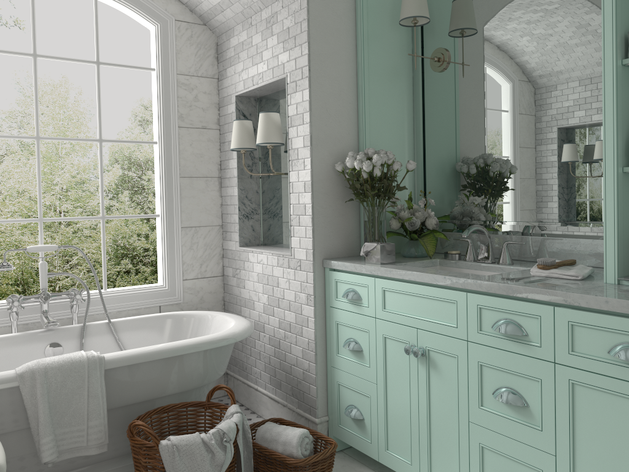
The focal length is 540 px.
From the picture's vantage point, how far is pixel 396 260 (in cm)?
306

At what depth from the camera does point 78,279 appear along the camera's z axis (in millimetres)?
3411

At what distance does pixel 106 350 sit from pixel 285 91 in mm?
2027

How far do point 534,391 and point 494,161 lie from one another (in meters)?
1.38

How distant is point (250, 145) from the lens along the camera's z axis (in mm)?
3693

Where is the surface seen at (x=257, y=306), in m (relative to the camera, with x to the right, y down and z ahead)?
(-0.40, 0.64, 3.74)

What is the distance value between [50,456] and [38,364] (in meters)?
0.40

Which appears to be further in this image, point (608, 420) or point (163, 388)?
point (163, 388)

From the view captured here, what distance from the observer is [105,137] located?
8556mm

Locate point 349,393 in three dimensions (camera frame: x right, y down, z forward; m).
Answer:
(0.20, 1.01, 3.06)

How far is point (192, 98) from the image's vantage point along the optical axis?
4.01 m

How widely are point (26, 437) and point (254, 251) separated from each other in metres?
1.72

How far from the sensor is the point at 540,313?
6.78 feet

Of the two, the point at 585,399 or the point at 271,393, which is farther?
the point at 271,393

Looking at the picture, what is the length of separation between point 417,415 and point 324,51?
6.75 feet

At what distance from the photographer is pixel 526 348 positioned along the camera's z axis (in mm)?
2119

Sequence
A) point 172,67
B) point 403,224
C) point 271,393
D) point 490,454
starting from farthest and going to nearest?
point 172,67 > point 271,393 > point 403,224 > point 490,454

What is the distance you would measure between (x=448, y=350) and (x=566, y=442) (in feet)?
1.96

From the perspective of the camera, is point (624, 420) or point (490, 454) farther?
point (490, 454)

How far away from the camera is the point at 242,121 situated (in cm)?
369

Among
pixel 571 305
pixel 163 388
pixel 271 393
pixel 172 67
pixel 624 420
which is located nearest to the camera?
pixel 624 420

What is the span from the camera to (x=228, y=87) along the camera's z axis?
157 inches

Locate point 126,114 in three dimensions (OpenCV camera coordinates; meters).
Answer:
(-3.02, -1.58, 8.74)
